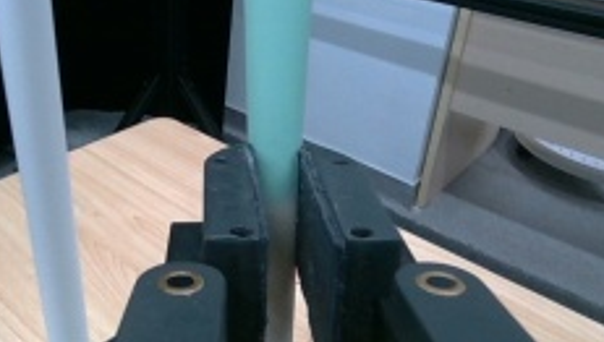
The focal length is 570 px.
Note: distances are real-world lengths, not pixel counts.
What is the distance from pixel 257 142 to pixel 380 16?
4.886ft

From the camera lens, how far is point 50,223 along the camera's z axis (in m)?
0.213

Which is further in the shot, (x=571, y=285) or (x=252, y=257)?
(x=571, y=285)

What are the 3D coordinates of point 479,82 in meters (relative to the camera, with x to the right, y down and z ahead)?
(0.431, -0.220, 1.464)

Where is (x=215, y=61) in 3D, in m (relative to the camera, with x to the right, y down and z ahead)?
(-0.255, -0.322, 1.637)

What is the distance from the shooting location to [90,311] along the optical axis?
0.458m

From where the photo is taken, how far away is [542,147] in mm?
1791

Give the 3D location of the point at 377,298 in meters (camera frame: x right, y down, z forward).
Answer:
(0.010, 0.017, 0.080)

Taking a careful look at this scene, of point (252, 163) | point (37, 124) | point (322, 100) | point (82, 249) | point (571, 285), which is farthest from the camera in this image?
point (322, 100)

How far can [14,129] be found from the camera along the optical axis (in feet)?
0.630

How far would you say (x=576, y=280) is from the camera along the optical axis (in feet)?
4.874

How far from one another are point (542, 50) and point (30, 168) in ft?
4.407

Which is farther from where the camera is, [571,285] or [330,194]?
[571,285]

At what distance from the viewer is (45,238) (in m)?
0.216

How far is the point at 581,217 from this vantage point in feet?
5.672

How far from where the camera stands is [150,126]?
2.445ft

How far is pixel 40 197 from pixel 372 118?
148.7cm

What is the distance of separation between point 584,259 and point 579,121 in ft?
1.323

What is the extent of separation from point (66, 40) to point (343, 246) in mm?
1729

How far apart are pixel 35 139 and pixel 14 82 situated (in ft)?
0.074

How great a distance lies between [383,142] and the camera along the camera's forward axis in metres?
1.667

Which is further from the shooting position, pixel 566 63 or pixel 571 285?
pixel 571 285

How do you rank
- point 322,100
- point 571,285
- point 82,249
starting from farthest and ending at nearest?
point 322,100 > point 571,285 > point 82,249
